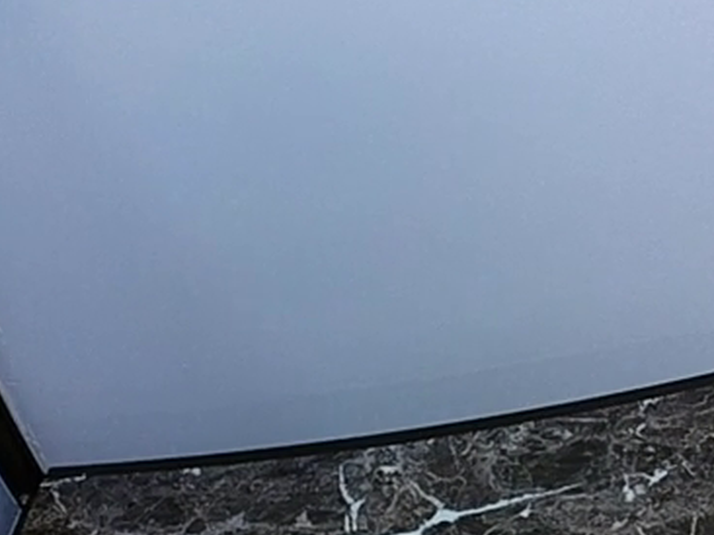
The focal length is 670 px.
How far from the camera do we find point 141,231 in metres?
0.48

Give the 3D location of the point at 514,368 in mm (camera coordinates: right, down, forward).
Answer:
(131, 84, 545)

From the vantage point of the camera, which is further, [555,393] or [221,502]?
[555,393]

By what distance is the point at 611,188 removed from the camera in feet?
1.56

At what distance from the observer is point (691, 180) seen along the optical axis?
473mm

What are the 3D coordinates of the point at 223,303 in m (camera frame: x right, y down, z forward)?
(-0.103, 0.028, 0.511)

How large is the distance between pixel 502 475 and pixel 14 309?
0.41 metres

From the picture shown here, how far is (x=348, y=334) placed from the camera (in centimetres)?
52.6

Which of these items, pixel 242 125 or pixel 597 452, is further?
pixel 597 452

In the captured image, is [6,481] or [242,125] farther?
[6,481]

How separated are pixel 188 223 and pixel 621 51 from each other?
0.33 m

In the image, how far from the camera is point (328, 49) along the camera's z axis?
0.43 metres

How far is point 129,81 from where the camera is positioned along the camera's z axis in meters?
0.43

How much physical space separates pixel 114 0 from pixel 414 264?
0.29 m

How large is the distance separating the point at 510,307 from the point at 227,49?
288 mm

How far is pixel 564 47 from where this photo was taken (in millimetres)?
428

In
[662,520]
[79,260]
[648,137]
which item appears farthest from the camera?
[79,260]

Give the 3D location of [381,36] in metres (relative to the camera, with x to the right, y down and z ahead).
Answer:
(0.015, -0.152, 0.424)

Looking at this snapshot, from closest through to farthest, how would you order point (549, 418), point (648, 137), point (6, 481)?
point (648, 137)
point (549, 418)
point (6, 481)

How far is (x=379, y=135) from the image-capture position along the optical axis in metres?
0.46

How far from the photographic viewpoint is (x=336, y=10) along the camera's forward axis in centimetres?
41.7

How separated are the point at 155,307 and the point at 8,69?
0.703ft

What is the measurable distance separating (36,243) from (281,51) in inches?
9.56
